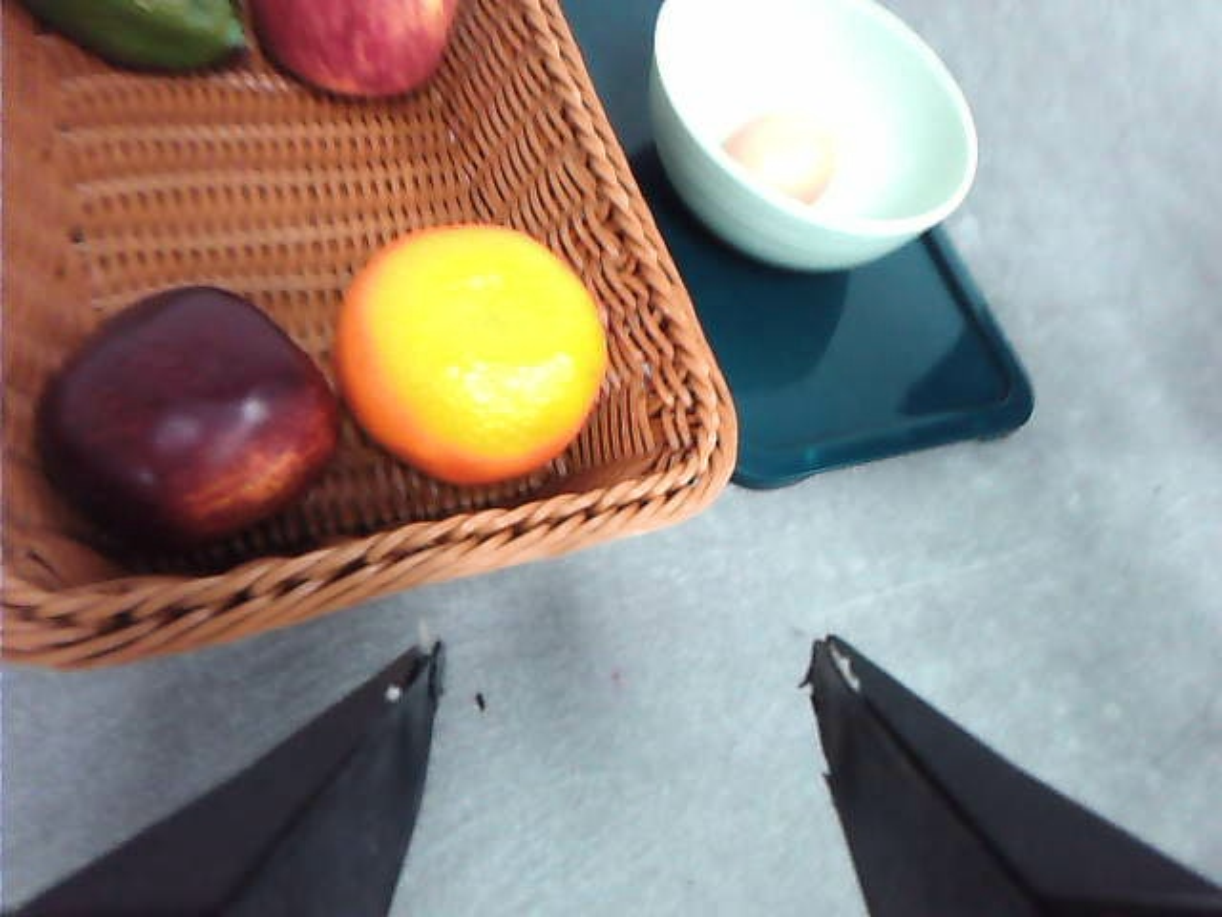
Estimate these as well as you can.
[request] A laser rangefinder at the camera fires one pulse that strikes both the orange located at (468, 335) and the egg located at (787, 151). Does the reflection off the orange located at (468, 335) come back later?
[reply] no
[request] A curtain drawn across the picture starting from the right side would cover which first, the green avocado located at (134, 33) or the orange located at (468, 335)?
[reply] the orange
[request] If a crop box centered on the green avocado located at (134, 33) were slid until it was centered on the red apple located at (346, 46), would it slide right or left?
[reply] right
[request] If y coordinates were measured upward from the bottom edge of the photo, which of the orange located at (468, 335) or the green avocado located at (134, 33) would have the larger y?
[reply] the green avocado
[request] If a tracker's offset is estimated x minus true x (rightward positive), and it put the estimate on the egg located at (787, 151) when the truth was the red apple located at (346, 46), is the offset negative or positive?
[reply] positive
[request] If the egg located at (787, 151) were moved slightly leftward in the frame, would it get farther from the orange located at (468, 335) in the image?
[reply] no
